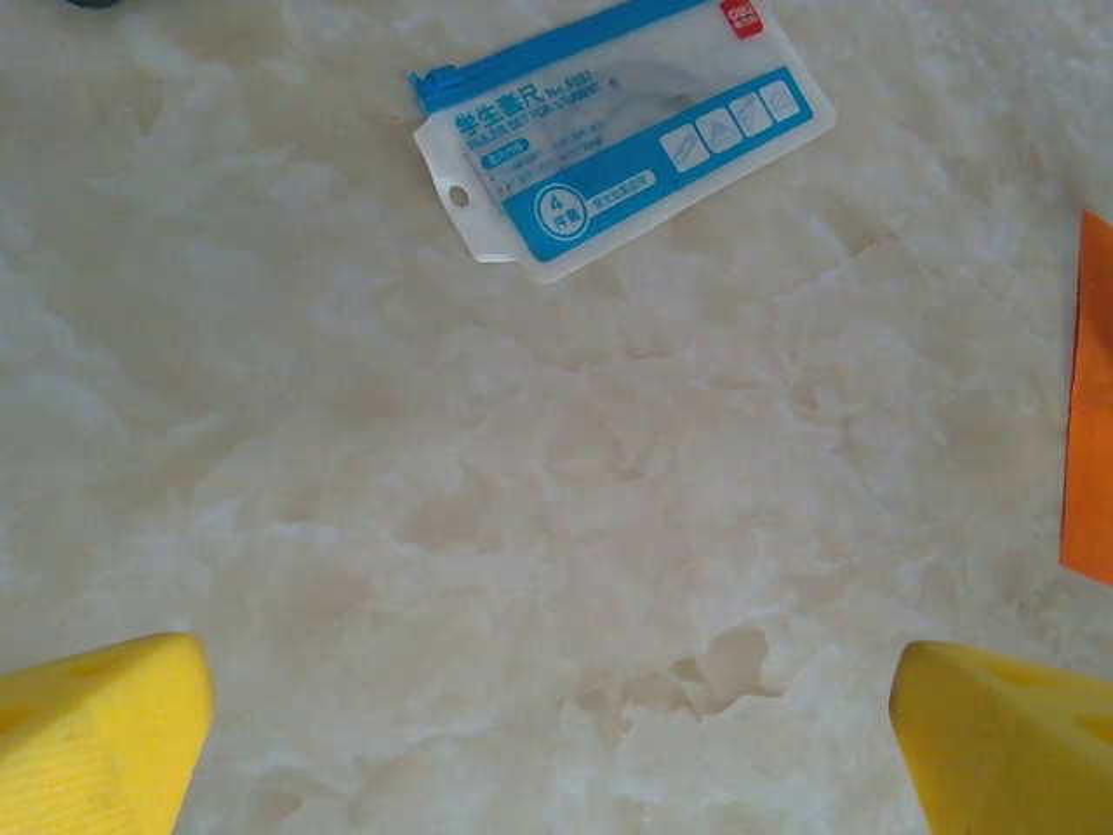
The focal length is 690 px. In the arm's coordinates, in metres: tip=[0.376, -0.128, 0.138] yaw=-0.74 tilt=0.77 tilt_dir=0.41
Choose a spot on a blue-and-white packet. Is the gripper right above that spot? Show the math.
Blue-and-white packet: pixel (618, 148)
Going straight down, the gripper lands at: (395, 624)
Gap right in the image ≈ 0.071 m
Gap up in the image ≈ 0.173 m
Image right, in the arm's axes = (cos(yaw), sin(yaw)) = (cos(-0.74), sin(-0.74)) = (0.738, -0.674)
Image up, in the arm's axes = (-sin(yaw), cos(yaw)) = (0.674, 0.738)
Move = gap right × image right + gap up × image up = 0.071 × (0.738, -0.674) + 0.173 × (0.674, 0.738) = (0.169, 0.080) m
New position = tip + move = (0.376, -0.128) + (0.169, 0.080) = (0.545, -0.048) m
Distance to move = √(0.169² + 0.080²) = 0.187 m
Lined up (within 0.02 m)? 0.187 ≥ 0.02, so no
